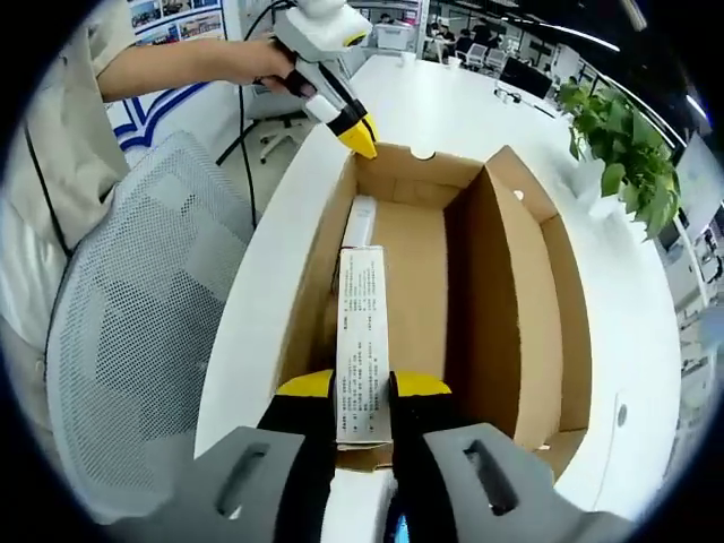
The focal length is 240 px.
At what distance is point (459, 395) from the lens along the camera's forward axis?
0.603 feet

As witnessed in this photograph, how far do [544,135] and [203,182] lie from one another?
0.92m

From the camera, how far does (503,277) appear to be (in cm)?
17.1

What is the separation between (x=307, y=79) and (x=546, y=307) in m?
0.32

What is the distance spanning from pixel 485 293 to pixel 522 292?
0.131ft

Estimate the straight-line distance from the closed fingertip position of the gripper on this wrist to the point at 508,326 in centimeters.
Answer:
10.0

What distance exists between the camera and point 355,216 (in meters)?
0.26

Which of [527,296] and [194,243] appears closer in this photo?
[527,296]

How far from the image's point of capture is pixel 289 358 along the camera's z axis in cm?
13.5

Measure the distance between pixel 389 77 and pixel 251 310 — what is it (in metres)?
0.89

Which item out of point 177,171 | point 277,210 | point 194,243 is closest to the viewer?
point 177,171

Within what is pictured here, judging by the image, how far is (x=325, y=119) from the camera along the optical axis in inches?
7.72

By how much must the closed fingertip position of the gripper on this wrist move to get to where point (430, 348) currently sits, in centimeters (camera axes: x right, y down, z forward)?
(5.4, 2.4, 8.8)

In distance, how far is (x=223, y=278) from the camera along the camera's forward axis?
0.26 metres

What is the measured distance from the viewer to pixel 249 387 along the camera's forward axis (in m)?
0.19

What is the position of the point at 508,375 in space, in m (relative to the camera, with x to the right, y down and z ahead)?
(0.101, 0.075, 0.132)

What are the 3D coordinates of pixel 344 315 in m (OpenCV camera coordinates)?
(-0.010, 0.026, 0.129)

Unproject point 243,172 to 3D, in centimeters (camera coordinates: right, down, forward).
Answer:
(-89.8, -71.2, 152.9)

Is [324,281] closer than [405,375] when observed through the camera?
No

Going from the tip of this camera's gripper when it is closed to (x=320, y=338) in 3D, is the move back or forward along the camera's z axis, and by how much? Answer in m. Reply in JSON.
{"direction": "forward", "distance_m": 0.076}

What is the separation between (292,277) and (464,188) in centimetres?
22.8

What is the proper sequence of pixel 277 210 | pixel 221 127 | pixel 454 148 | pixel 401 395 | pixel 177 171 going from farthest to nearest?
pixel 221 127 → pixel 454 148 → pixel 277 210 → pixel 177 171 → pixel 401 395

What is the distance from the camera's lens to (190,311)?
0.22 meters

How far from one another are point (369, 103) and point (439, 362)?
0.59 meters

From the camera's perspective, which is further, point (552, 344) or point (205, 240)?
point (205, 240)

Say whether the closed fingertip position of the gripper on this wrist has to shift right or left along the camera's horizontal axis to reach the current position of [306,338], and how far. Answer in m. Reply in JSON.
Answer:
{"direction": "left", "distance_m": 0.053}

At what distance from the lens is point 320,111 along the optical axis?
18.8 cm
